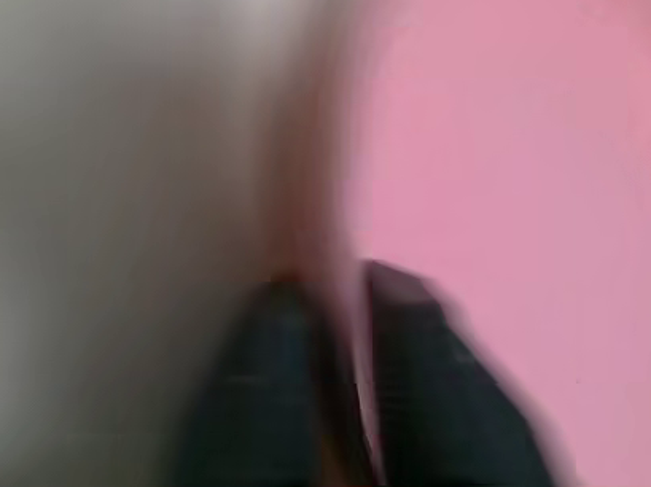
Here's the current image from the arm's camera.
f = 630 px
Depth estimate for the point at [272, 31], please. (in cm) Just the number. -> 11.7
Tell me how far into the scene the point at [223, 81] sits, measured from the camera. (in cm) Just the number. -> 11.0
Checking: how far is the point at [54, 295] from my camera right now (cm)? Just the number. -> 8.2
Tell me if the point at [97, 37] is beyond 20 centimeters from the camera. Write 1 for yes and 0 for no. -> 0
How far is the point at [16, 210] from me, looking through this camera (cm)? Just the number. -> 8.2
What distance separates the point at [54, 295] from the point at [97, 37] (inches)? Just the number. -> 1.7
